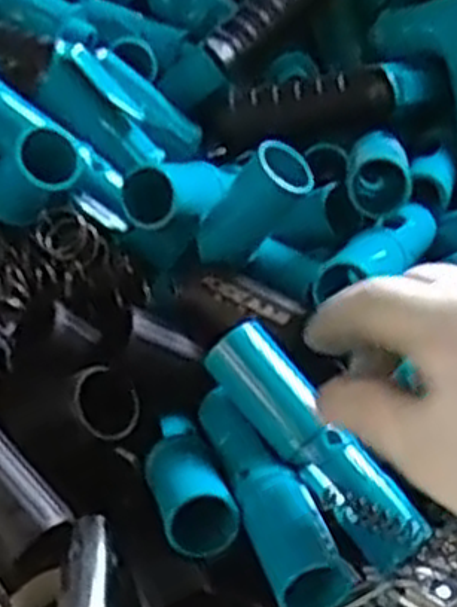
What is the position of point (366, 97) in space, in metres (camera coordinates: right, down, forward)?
(0.077, -0.112, 0.586)

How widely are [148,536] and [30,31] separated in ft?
1.135

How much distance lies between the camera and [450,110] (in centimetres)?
61.6

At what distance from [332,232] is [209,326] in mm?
88

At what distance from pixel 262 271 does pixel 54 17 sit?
236mm

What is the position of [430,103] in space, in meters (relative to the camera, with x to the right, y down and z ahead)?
(0.121, -0.118, 0.630)

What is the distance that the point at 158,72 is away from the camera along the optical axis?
2.089 ft

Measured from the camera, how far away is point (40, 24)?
2.145 feet

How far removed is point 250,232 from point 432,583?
0.193 metres

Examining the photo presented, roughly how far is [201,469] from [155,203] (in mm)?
136

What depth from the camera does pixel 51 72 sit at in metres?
0.545

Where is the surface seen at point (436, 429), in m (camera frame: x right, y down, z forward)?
(0.068, 0.041, 0.334)

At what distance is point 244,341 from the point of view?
1.460ft

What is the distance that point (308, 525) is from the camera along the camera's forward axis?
39.6 centimetres

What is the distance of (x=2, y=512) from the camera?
42.8 centimetres

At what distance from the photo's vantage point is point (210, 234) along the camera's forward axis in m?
0.517

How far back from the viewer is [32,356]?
487mm
